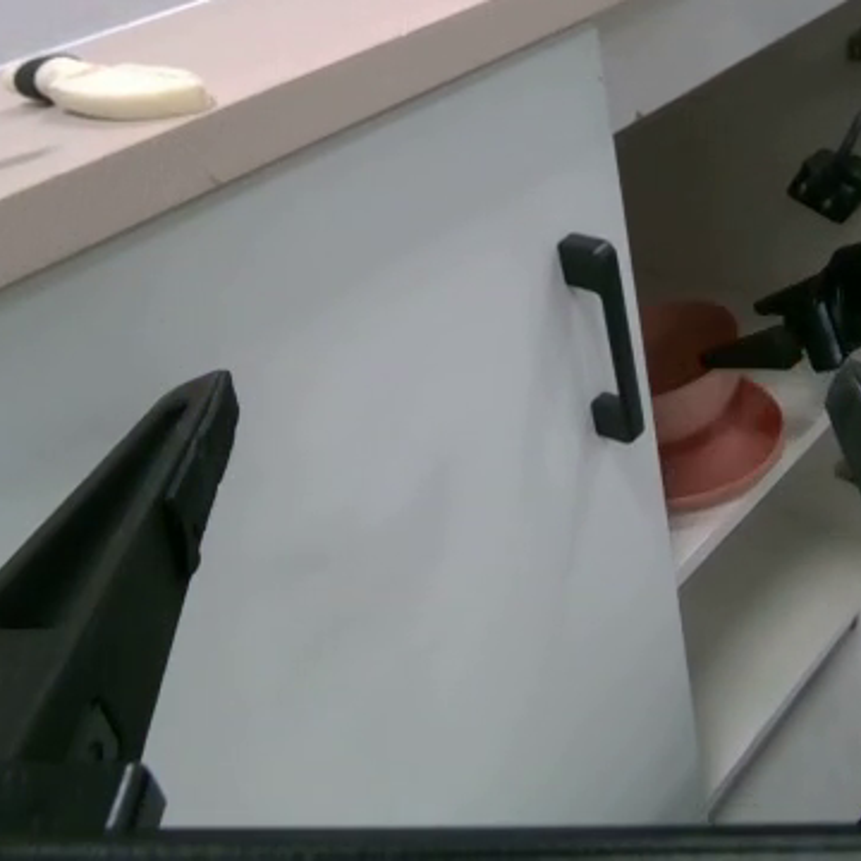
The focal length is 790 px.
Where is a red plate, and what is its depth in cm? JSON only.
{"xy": [716, 465], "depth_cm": 57.6}
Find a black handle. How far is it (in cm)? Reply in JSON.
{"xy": [589, 259], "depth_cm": 32.5}
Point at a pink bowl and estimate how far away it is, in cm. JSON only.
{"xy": [685, 326], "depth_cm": 64.0}
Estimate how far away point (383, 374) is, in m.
0.28
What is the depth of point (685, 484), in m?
0.56
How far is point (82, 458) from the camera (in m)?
0.21
